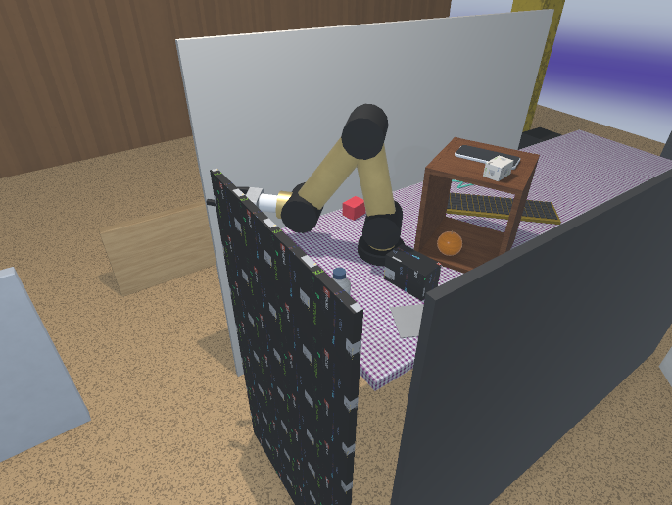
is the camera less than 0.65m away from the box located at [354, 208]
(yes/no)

no

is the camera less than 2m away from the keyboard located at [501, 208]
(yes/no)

yes

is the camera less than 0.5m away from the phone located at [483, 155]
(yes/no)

no

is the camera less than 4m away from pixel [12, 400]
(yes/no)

yes

